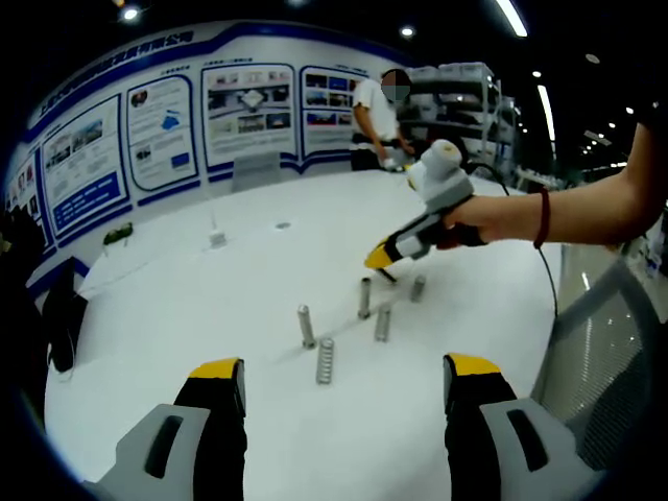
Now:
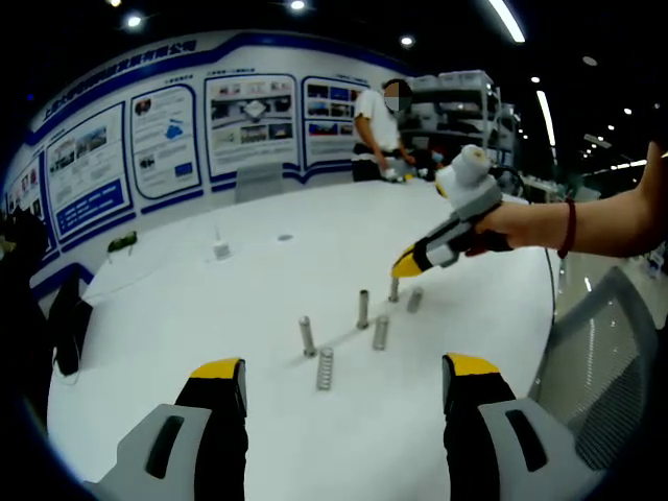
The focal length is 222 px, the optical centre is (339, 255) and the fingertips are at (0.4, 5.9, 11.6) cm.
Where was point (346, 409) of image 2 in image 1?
[347, 404]
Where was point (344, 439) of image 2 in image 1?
[346, 436]
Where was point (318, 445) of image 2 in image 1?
[319, 442]
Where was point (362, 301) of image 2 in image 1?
[364, 289]
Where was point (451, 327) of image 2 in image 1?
[453, 318]
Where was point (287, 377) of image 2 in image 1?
[286, 370]
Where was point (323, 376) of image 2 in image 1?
[323, 369]
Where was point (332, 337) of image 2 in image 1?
[332, 327]
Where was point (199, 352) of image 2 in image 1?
[196, 345]
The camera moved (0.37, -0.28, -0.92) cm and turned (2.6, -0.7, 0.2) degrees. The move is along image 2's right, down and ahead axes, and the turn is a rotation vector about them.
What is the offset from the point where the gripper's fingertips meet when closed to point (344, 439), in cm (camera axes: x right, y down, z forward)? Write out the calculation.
In image 1: (346, 436)
Lens distortion: too large to triangulate
Depth ≈ 15.3 cm
Right of the camera ≈ 0.5 cm
Down from the camera ≈ 17.1 cm
From the fingertips = (right, down, depth) - fingertips = (0.5, 17.1, 15.3) - (0.4, 5.9, 11.6) = (0.1, 11.2, 3.7) cm
Is that point where the fingertips would close? no
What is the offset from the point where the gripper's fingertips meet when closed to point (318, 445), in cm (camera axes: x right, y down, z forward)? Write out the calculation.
In image 1: (319, 442)
Lens distortion: too large to triangulate
Depth ≈ 14.8 cm
Right of the camera ≈ -1.9 cm
Down from the camera ≈ 17.5 cm
From the fingertips = (right, down, depth) - fingertips = (-1.9, 17.5, 14.8) - (0.4, 5.9, 11.6) = (-2.3, 11.6, 3.2) cm
Is that point where the fingertips would close? no
